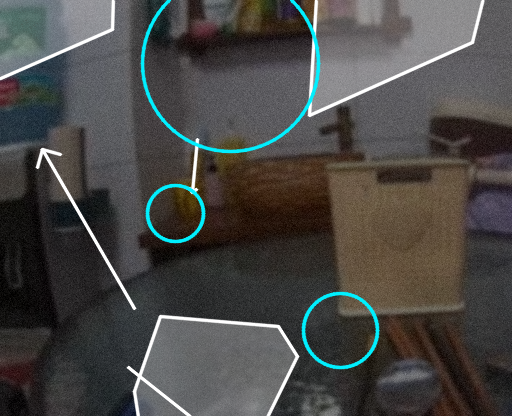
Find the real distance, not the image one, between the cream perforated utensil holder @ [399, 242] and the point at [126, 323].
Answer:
320 mm
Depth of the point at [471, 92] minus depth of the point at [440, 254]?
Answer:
944 mm
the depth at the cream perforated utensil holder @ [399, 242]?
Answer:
414 mm
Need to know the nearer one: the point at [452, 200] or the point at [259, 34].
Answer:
the point at [452, 200]
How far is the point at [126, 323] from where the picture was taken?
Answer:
495 mm
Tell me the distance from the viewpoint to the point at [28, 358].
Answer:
659 mm
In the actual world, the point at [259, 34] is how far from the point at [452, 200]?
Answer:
1114 mm
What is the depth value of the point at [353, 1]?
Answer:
1279 mm
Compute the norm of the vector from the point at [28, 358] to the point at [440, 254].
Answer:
662 mm
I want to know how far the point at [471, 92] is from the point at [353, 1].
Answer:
503 mm
